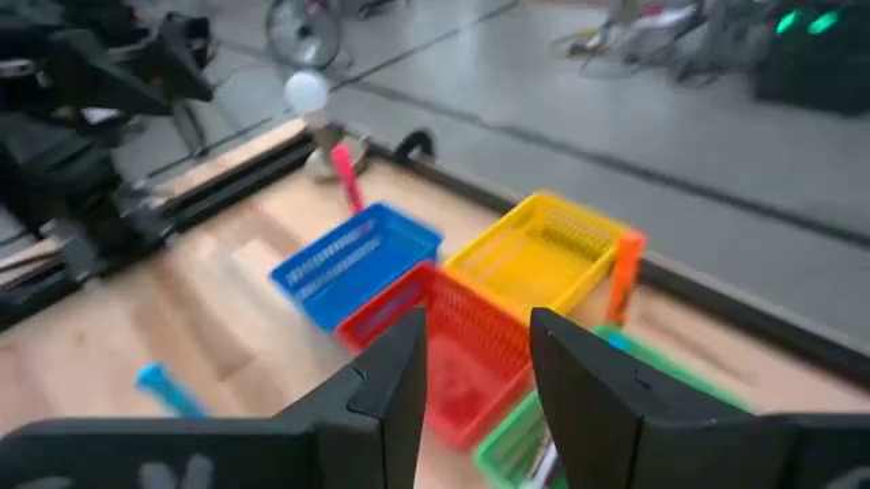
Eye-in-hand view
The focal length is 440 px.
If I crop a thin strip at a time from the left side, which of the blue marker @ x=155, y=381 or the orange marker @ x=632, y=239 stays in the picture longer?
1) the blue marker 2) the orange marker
2
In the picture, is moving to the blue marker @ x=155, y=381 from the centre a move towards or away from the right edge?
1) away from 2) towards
1
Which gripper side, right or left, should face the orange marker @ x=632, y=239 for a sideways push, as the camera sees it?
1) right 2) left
1
